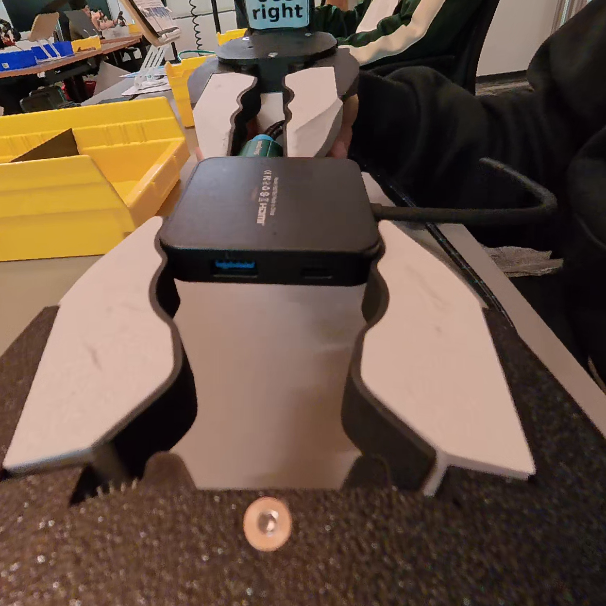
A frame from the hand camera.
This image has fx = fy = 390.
Report the depth value at the spot at pixel x=81, y=142.

Approximately 0.472 m

Report the depth value at the spot at pixel x=561, y=443.

Approximately 0.069 m

Report the depth value at the spot at pixel x=62, y=194.

Approximately 0.313 m

Report the depth value at the spot at pixel x=20, y=91.

Approximately 2.693 m

Report the depth value at the spot at pixel x=344, y=248.

Approximately 0.103 m

